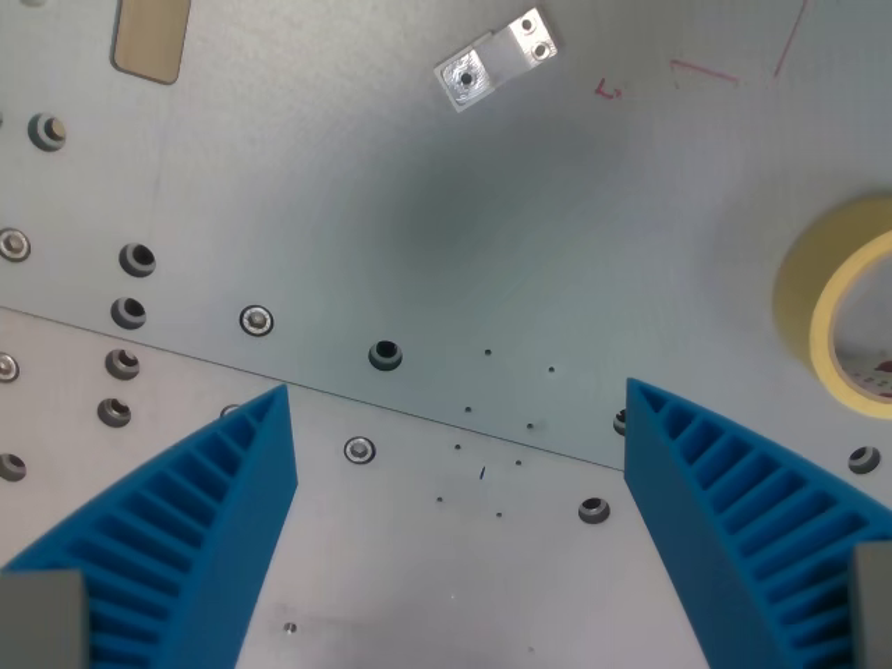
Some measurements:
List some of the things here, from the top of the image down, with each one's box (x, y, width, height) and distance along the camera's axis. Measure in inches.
brown rectangular plate: [113, 0, 78, 85]; 15.3 in
silver metal bracket: [435, 8, 123, 104]; 15.5 in
yellow masking tape roll: [774, 198, 118, 220]; 15.8 in

